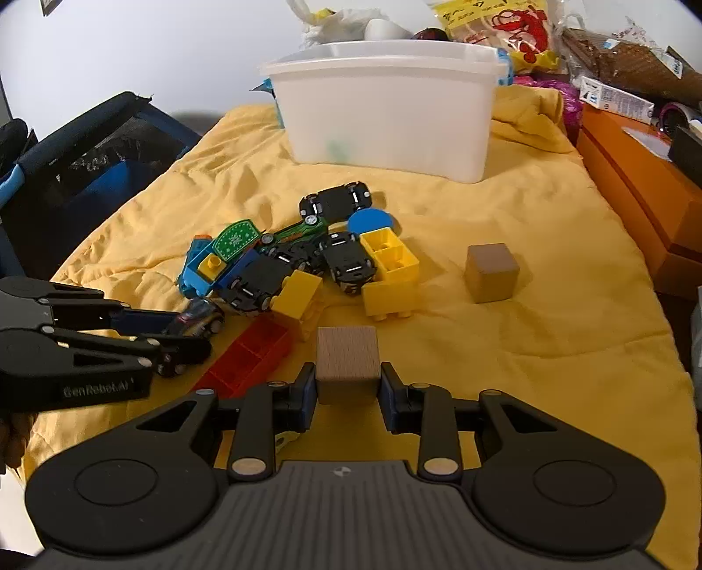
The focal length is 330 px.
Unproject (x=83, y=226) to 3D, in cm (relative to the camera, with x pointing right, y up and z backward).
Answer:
(-54.6, 14.2, -49.9)

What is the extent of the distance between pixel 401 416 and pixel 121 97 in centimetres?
86.1

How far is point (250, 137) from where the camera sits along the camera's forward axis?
472 mm

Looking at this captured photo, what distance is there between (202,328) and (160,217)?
0.213 metres

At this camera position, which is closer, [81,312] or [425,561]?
[425,561]

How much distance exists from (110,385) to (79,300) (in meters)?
0.094

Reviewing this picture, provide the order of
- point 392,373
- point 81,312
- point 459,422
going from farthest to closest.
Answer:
1. point 81,312
2. point 392,373
3. point 459,422

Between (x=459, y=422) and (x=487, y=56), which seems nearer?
(x=459, y=422)

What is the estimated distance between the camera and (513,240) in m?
0.242

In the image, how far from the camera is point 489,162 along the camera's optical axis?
1.149ft

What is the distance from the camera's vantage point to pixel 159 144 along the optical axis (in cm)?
79.8

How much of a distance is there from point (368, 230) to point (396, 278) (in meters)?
0.067

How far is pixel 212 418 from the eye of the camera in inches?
3.05

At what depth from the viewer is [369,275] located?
8.44 inches

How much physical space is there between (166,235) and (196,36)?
2.737 feet

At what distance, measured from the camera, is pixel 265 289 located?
20.1 cm

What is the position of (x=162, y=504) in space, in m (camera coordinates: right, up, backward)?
(-0.032, -0.036, -0.041)

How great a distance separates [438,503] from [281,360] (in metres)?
0.152

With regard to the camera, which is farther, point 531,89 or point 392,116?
point 531,89

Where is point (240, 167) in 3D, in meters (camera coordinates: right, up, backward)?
(-0.136, 0.161, -0.374)

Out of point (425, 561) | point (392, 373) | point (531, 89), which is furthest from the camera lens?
point (531, 89)

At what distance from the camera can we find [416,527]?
0.041 meters

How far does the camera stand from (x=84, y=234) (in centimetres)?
49.7
